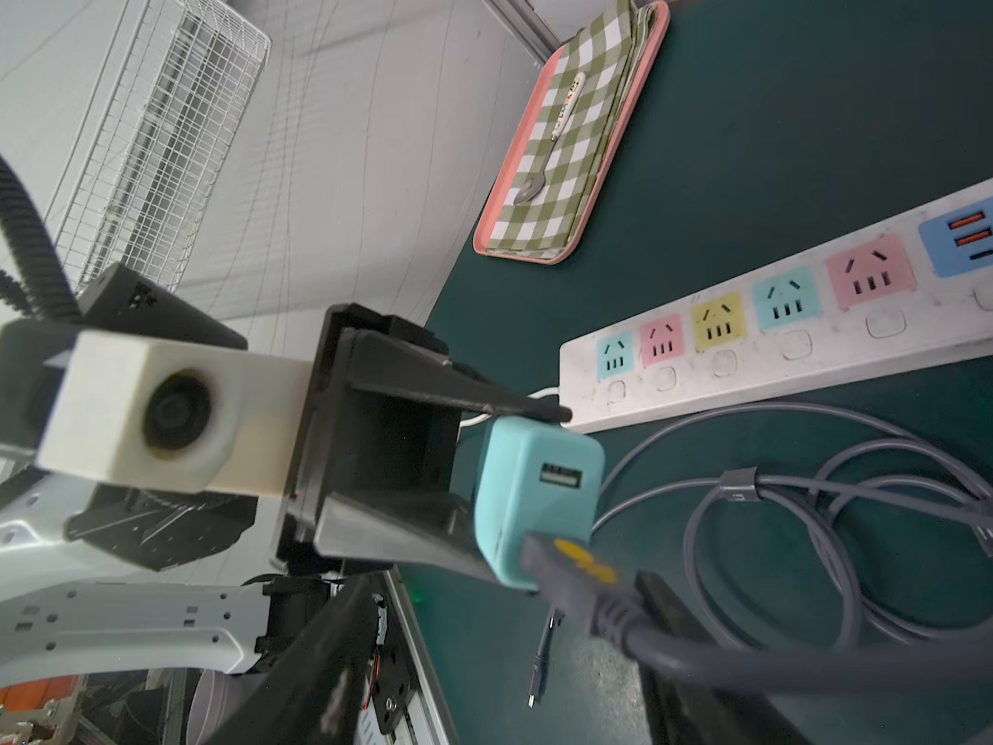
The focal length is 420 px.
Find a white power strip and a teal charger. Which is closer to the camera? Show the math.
White power strip: at (951, 283), depth ≈ 21.4 cm
Teal charger: at (542, 464), depth ≈ 11.2 cm
Depths: 11.2 < 21.4
Closer to the camera: teal charger
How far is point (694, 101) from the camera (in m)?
0.420
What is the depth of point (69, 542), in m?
0.211
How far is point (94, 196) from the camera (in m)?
0.481
